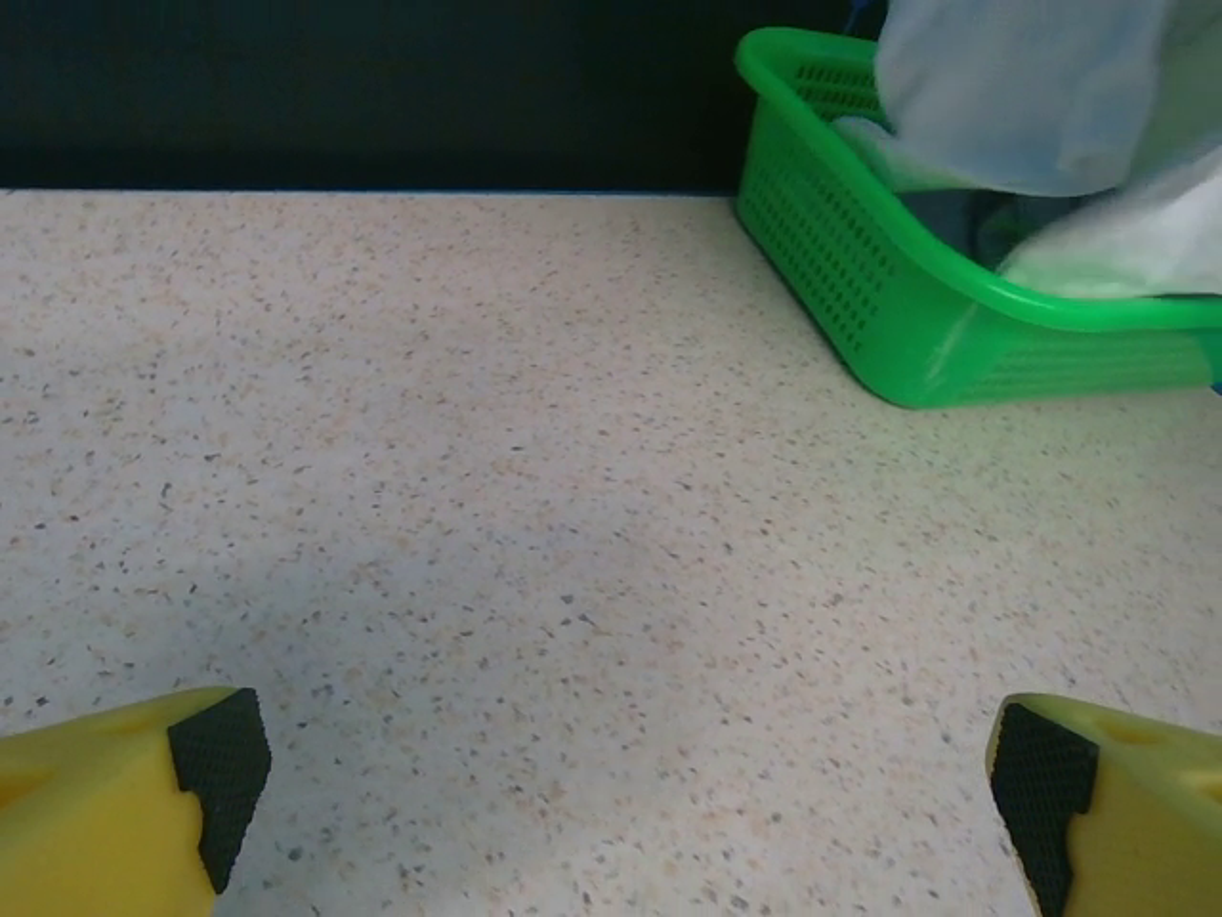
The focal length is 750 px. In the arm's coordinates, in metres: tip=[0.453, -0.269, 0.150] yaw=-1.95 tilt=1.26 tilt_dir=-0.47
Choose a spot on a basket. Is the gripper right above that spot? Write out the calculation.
Basket: pixel (930, 329)
Where the gripper would land: below the picture
Gap right in the picture ≈ 0.162 m
Gap up in the picture ≈ 0.235 m
Picture right, in the arm's axes = (cos(yaw), sin(yaw)) = (cos(-1.95), sin(-1.95)) = (-0.370, -0.929)
Picture up, in the arm's axes = (-sin(yaw), cos(yaw)) = (0.929, -0.370)
Move = gap right · picture right + gap up · picture up = 0.162 · (-0.370, -0.929) + 0.235 · (0.929, -0.370) = (0.158, -0.237) m
Goal = tip + move = (0.453, -0.269) + (0.158, -0.237) = (0.611, -0.506) m
Length of the move = √(0.158² + (-0.237)²) = 0.285 m
Lined up (within 0.02 m)? 0.285 ≥ 0.02, so no
